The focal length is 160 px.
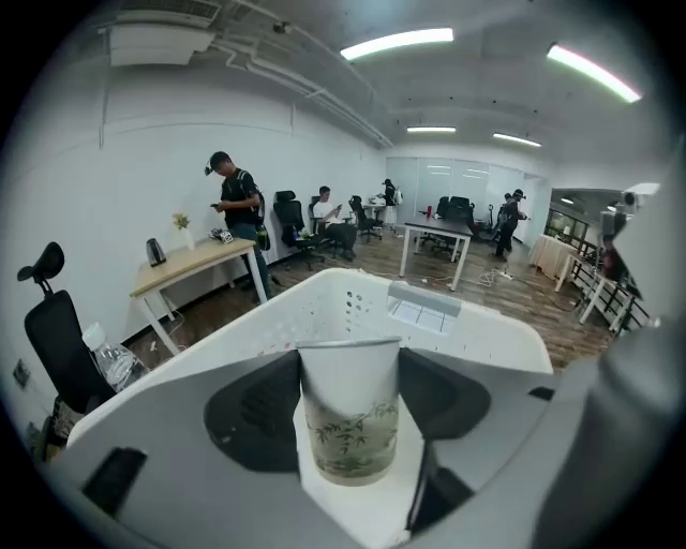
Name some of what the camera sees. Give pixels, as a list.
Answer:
- paper cup (351, 413)

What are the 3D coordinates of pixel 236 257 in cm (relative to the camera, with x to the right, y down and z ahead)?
(-147.6, -21.7, 193.4)

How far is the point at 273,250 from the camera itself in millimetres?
2420

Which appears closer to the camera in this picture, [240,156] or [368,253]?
[240,156]

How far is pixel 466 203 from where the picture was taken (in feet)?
6.993

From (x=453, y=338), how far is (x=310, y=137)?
11.243ft

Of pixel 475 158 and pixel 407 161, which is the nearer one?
pixel 475 158

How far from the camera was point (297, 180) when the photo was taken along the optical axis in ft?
8.051

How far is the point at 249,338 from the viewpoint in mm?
131

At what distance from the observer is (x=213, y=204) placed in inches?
46.22

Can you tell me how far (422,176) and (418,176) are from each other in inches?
5.19

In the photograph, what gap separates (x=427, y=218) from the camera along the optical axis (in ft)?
7.308

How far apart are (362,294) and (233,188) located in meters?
1.759

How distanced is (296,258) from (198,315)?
1.697m

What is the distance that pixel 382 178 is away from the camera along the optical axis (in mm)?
4889

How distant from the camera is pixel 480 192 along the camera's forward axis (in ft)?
11.442

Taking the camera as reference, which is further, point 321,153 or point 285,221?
point 321,153

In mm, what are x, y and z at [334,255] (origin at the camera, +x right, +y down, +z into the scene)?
(-203, -332, 2920)
